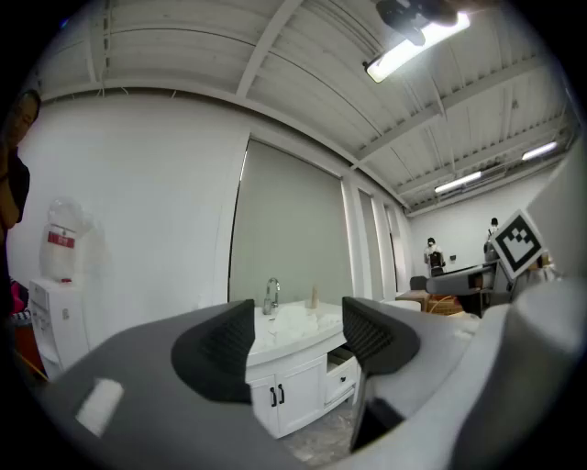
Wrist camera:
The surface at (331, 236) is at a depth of 5.5 feet.
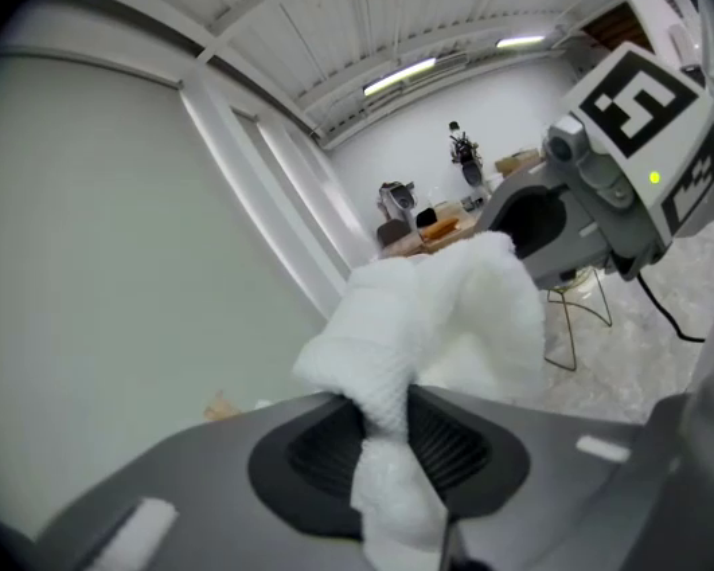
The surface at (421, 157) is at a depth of 11.2 feet.
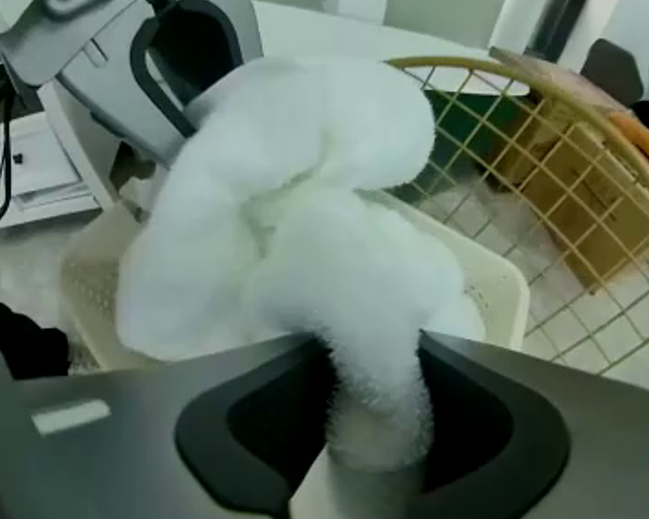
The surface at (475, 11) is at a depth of 3.0 feet.
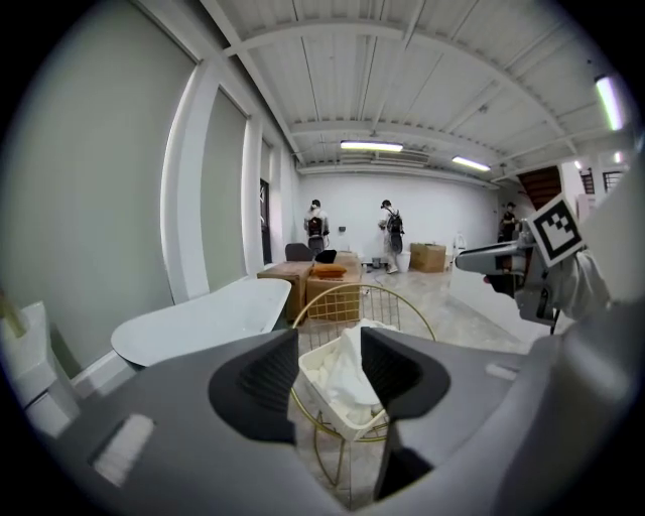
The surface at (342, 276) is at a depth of 5.3 feet.
